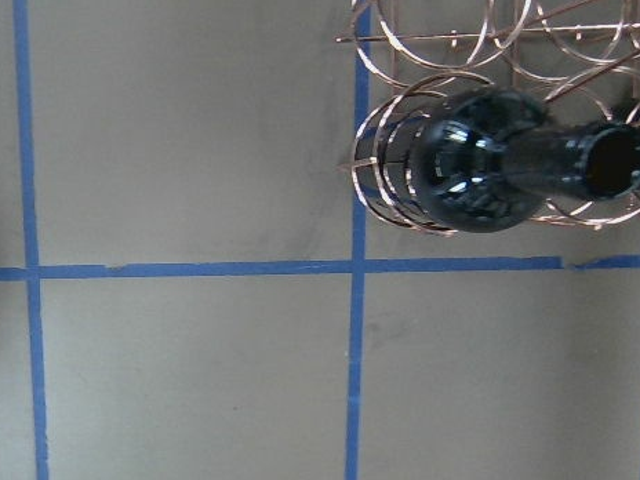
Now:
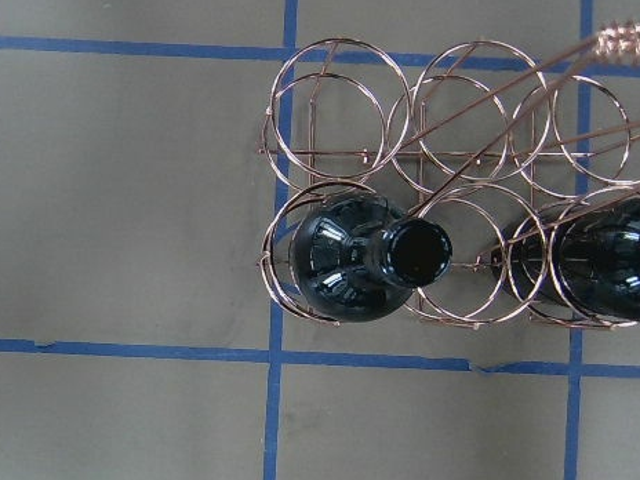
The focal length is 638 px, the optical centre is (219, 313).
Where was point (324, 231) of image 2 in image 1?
[453, 134]
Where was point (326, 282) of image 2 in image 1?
[453, 189]
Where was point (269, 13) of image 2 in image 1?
out of view
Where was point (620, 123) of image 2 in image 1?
out of view
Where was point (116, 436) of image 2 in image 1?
[197, 357]
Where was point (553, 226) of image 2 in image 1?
out of view
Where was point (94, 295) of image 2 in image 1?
[164, 213]
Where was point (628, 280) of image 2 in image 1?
out of view
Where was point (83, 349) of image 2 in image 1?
[156, 270]
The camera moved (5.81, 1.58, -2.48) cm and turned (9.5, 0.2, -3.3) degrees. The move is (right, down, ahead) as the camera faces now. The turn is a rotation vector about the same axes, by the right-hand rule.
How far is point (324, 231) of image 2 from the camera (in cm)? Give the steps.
Same point in image 1: (453, 134)
Lens distortion: small
Without the rotation = (453, 134) rotated by (-9.5, -0.2, 3.3) degrees = (450, 257)
Parallax in x = 450 − 324 = 126 px
Pixels from centre = 450 − 219 = 231 px
Depth = (focal length × move right − pixels from centre × move ahead) / parallax = (638 × 5.81 − 231 × (-2.48)) / 126 = (3706.78 − (-572.88)) / 126 = 4279.66 / 126 = 34.0 cm
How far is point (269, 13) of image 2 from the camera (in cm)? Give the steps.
Same point in image 1: out of view, so can't triangulate
Depth ≈ 50.1 cm
